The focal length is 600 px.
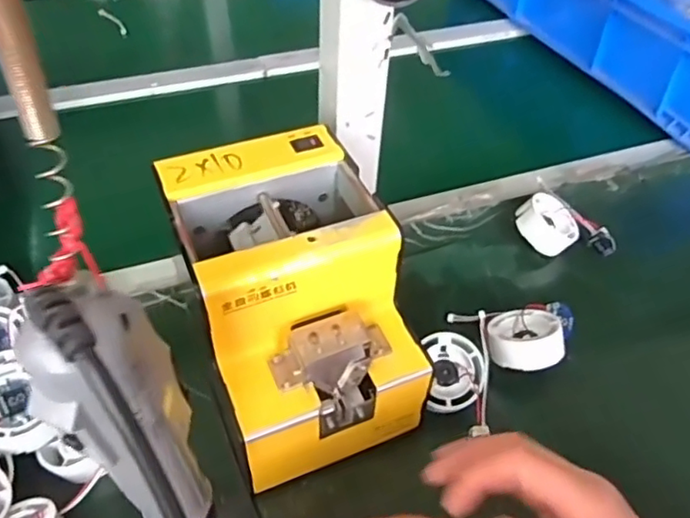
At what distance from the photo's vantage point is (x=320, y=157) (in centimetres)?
40.6

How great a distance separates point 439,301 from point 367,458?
150 mm

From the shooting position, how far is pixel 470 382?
1.387ft

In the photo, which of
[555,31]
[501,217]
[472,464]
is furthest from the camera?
[555,31]

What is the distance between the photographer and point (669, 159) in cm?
62.5

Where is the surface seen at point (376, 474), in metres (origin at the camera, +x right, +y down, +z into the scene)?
(0.022, 0.146, 0.405)

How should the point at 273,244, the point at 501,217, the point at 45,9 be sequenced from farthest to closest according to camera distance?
the point at 45,9 > the point at 501,217 > the point at 273,244

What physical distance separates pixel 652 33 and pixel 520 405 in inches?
18.56

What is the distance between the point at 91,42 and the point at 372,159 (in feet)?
2.787

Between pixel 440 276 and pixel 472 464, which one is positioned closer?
pixel 472 464

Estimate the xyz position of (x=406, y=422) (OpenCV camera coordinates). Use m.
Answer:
(0.042, 0.110, 0.399)

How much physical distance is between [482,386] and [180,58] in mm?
996

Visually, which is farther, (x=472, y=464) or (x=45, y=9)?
(x=45, y=9)

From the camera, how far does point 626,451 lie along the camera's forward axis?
18.70 inches

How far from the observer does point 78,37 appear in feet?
3.601

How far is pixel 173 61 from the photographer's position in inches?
46.26

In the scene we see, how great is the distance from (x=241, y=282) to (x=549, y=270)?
0.325m

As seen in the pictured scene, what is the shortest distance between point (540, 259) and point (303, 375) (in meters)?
0.293

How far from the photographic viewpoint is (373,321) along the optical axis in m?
0.385

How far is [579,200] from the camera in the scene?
613 millimetres

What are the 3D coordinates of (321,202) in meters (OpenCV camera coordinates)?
(-0.017, -0.041, 0.427)

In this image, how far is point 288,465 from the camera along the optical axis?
36.8 centimetres

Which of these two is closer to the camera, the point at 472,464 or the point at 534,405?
the point at 472,464
